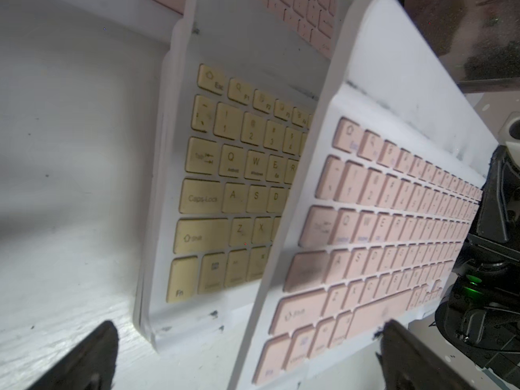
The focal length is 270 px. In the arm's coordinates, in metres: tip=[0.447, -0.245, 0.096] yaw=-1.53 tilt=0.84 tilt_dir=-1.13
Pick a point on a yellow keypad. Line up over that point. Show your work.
Yellow keypad: at (230, 179)
Where the gripper would land: (248, 332)
Gap right in the picture ≈ 0.028 m (measured in the arm's xy plane; from this camera angle, the point appears left of the landing spot)
Gap up in the picture ≈ 0.045 m
Picture right, in the arm's axes = (cos(yaw), sin(yaw)) = (cos(-1.53), sin(-1.53)) = (0.041, -0.999)
Picture up, in the arm's axes = (-sin(yaw), cos(yaw)) = (0.999, 0.041)
Move = gap right * picture right + gap up * picture up = 0.028 * (0.041, -0.999) + 0.045 * (0.999, 0.041) = (0.046, -0.026) m
Target = tip + move = (0.447, -0.245) + (0.046, -0.026) = (0.493, -0.271) m
Length of the move = sqrt(0.046^2 + (-0.026)^2) = 0.053 m
Lined up already (within 0.02 m)? 0.053 >= 0.02, so no
